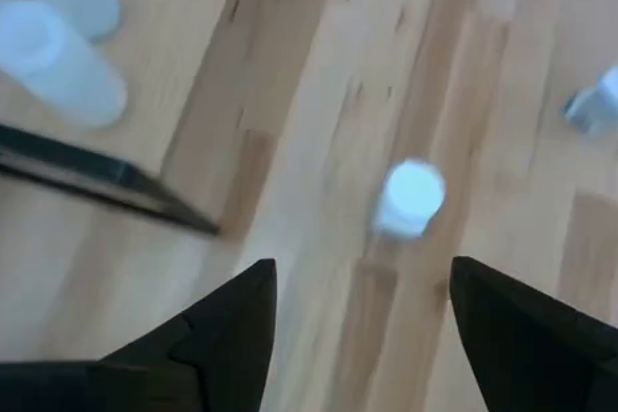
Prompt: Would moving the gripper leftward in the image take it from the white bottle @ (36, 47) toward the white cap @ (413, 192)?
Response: no

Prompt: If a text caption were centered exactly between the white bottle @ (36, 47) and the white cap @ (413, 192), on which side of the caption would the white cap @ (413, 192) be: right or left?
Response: right

